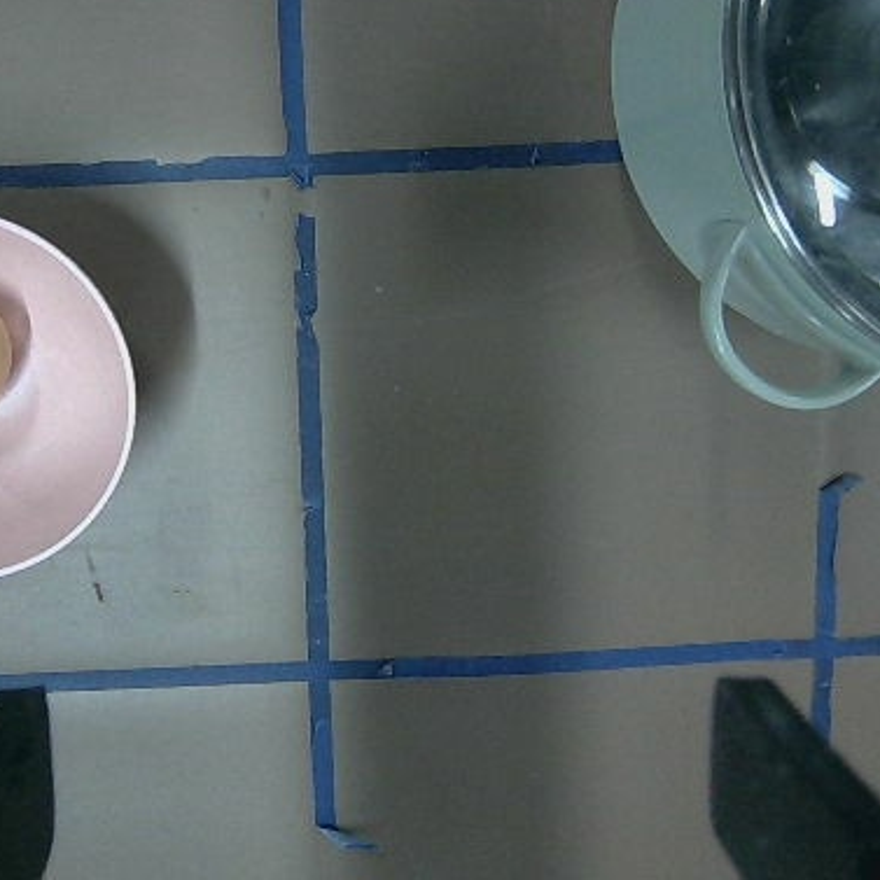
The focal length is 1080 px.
In the photo, does the lid appear to the left of the hand?
Answer:
nope
How far in front of the end effector tip, along its axis, is the lid (meters)?
Answer:
0.284
